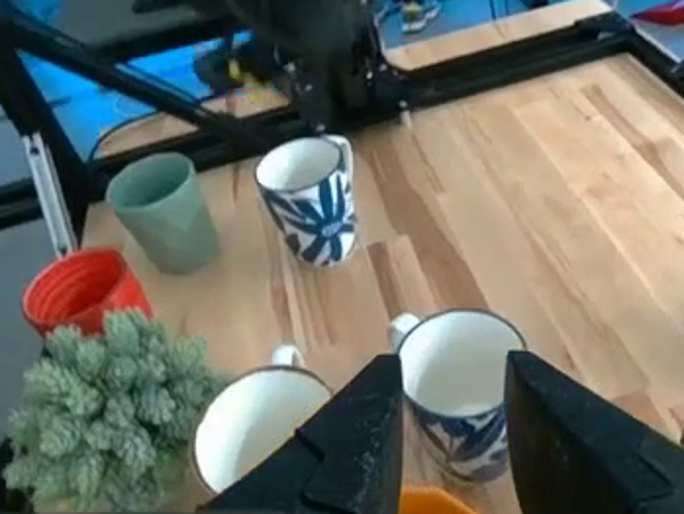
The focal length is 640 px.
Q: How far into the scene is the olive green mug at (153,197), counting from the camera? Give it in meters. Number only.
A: 0.663
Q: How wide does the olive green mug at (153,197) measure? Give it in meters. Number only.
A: 0.079
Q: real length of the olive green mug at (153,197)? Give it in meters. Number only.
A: 0.123
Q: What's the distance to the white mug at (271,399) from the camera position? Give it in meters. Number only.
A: 0.413
